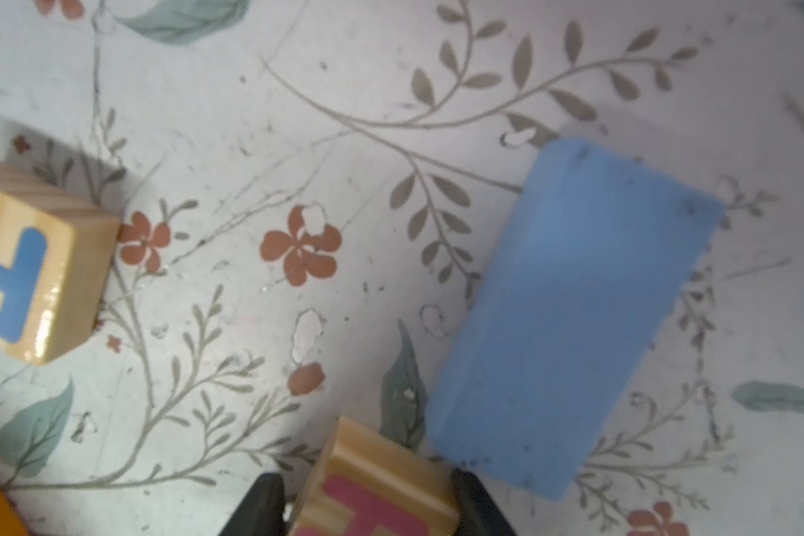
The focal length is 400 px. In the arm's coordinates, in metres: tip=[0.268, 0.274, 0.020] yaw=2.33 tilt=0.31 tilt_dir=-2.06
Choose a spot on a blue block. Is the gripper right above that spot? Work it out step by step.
Blue block: at (603, 244)
Where the gripper would land: (363, 497)
Offset right in the image ≈ 0.043 m
Offset up in the image ≈ 0.058 m
Image right, in the arm's axes = (cos(yaw), sin(yaw)) = (cos(2.33), sin(2.33)) = (-0.688, 0.725)
Image up, in the arm's axes = (-sin(yaw), cos(yaw)) = (-0.725, -0.688)
Move = offset right * image right + offset up * image up = 0.043 * (-0.688, 0.725) + 0.058 * (-0.725, -0.688) = (-0.072, -0.009) m
New position = tip + move = (0.268, 0.274) + (-0.072, -0.009) = (0.196, 0.265) m
Distance to move = sqrt((-0.072)^2 + (-0.009)^2) = 0.073 m
Lined up (within 0.02 m)? 0.073 >= 0.02, so no
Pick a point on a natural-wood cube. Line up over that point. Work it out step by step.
Natural-wood cube: at (16, 244)
Where the gripper would land: (363, 497)
Offset right in the image ≈ -0.066 m
Offset up in the image ≈ 0.058 m
Image right, in the arm's axes = (cos(yaw), sin(yaw)) = (cos(2.33), sin(2.33)) = (-0.688, 0.725)
Image up, in the arm's axes = (-sin(yaw), cos(yaw)) = (-0.725, -0.688)
Move = offset right * image right + offset up * image up = -0.066 * (-0.688, 0.725) + 0.058 * (-0.725, -0.688) = (0.003, -0.088) m
New position = tip + move = (0.268, 0.274) + (0.003, -0.088) = (0.271, 0.186) m
Distance to move = sqrt(0.003^2 + (-0.088)^2) = 0.088 m
Lined up to begin with (within 0.02 m)? 0.088 >= 0.02, so no
